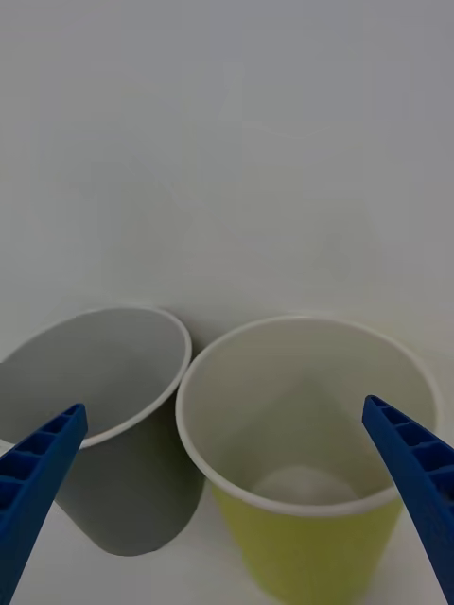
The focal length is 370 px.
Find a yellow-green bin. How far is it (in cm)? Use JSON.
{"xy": [279, 431], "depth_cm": 43.5}
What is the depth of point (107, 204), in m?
0.397
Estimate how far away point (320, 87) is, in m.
0.293
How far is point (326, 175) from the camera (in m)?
0.318
